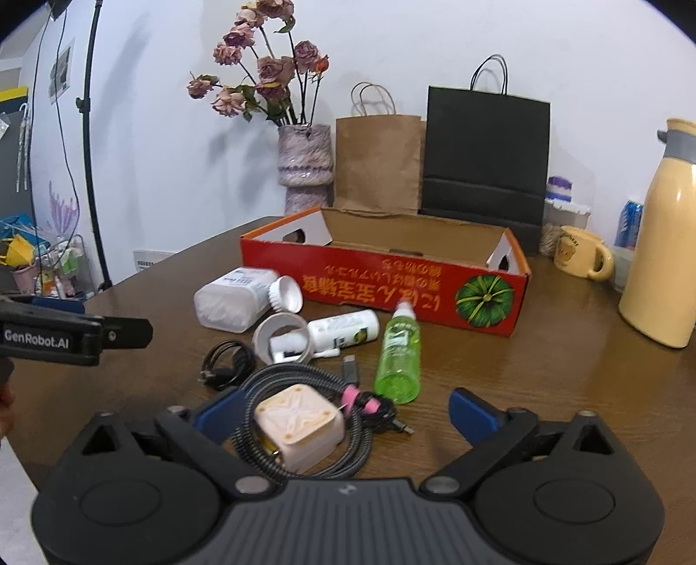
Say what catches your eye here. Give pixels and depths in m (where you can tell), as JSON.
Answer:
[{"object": "green spray bottle", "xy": [398, 352], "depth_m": 0.238}, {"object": "open red cardboard box", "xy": [392, 287], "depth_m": 0.332}, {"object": "pink charger cube", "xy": [300, 428], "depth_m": 0.167}, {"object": "clear cotton-swab tub", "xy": [233, 300]}, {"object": "black cable", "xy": [229, 361]}, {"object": "white bottle", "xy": [344, 330], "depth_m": 0.280}]

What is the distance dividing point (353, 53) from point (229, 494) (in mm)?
871

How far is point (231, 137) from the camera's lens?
814 mm

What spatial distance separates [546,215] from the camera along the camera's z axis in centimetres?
55.0

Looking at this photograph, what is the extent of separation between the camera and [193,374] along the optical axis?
0.256 meters

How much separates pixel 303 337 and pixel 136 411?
155 mm

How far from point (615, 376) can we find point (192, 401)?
39.6 centimetres

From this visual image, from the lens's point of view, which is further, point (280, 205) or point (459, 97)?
point (280, 205)

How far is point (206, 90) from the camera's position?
1.990ft

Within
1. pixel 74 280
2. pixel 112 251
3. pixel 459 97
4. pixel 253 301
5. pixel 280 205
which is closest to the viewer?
pixel 253 301

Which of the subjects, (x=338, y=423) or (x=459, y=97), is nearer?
(x=338, y=423)

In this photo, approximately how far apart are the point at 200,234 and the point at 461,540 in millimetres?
1148

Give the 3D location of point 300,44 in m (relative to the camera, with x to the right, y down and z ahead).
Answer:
(-0.099, -0.540, 0.473)

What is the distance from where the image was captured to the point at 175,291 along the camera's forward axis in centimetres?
40.8

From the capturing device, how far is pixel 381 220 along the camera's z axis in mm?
532

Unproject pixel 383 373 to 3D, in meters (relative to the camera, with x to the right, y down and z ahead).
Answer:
(0.024, 0.042, 0.225)

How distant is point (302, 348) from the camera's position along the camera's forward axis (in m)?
0.268

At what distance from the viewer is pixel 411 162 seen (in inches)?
25.13
